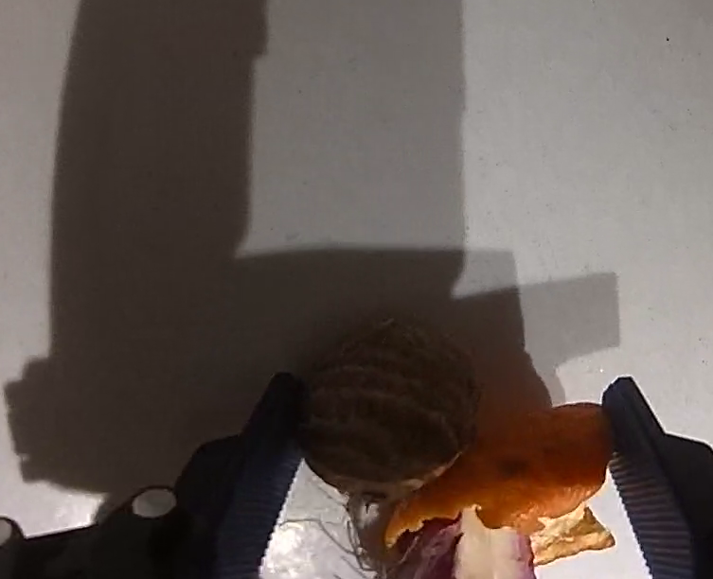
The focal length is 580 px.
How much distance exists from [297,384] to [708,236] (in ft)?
0.472

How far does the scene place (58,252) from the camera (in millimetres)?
115

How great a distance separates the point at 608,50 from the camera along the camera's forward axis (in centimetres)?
15.9

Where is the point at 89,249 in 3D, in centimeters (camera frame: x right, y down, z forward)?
(-5.8, -0.8, 11.7)

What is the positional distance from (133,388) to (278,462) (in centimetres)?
3.8

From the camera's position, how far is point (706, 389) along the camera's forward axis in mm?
170

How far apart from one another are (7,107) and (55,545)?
9.1 centimetres

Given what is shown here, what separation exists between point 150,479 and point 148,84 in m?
0.087

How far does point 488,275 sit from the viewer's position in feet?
0.474

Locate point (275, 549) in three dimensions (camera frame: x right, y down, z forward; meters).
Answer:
(-0.021, 0.061, 0.127)

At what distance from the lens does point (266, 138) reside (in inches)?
5.05

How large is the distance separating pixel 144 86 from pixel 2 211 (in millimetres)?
42

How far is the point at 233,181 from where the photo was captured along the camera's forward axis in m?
0.126

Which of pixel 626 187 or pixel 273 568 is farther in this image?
pixel 626 187

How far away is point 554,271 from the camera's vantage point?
0.150 m

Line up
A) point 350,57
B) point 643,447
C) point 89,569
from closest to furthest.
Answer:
point 89,569 < point 643,447 < point 350,57

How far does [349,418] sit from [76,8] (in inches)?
4.33

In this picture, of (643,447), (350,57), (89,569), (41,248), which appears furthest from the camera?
(350,57)

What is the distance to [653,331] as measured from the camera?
0.531 feet

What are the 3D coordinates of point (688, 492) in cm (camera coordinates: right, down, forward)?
(4.9, 3.2, 7.5)

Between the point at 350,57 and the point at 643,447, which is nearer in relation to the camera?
the point at 643,447

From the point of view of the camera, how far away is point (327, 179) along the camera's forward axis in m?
0.132

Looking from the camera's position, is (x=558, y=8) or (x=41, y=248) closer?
(x=41, y=248)
